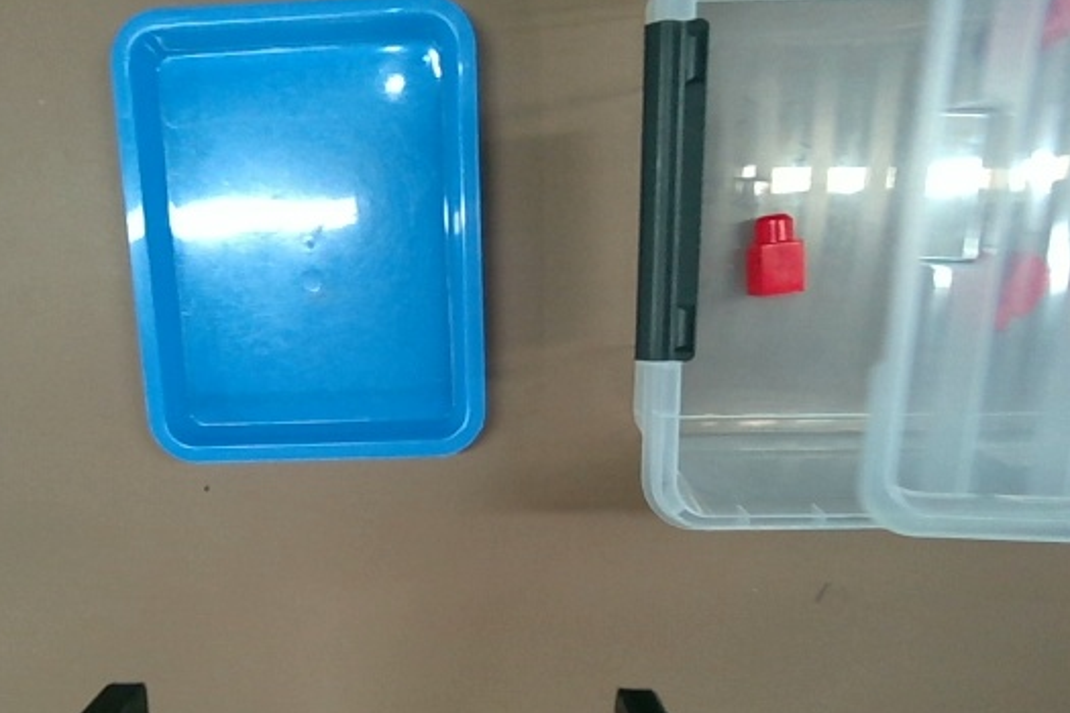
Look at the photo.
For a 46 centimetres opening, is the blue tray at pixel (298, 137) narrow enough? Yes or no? yes
